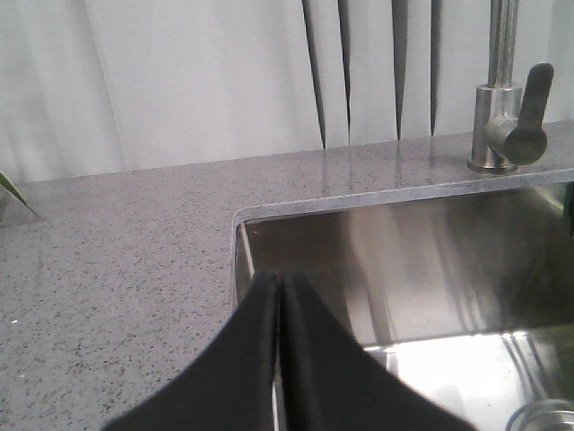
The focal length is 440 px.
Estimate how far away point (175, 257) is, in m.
0.38
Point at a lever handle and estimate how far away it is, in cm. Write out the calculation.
Pixel: (525, 144)
Edges: (518, 164), (552, 67)
Size in pixels = √((552 - 518)² + (164 - 67)²) = 103 px
Actual size ≈ 9.2 cm
Distance from the camera = focal length × actual size / size in pixels = 440 × 9.2 / 103 = 39.3 cm
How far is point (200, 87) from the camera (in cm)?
58.0
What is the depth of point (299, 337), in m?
0.09
